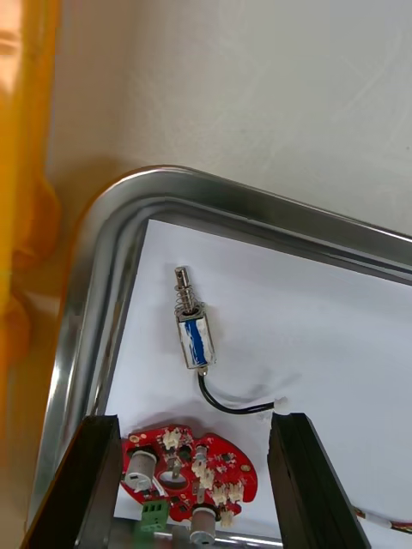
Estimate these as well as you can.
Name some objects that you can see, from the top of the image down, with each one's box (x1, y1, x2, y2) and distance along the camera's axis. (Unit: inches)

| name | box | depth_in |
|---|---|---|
| silver metal tray | [28, 166, 412, 523] | 5.6 |
| white paper sheet | [107, 220, 412, 536] | 7.5 |
| small metal solenoid | [175, 267, 215, 375] | 6.6 |
| red circuit board | [121, 425, 258, 522] | 7.9 |

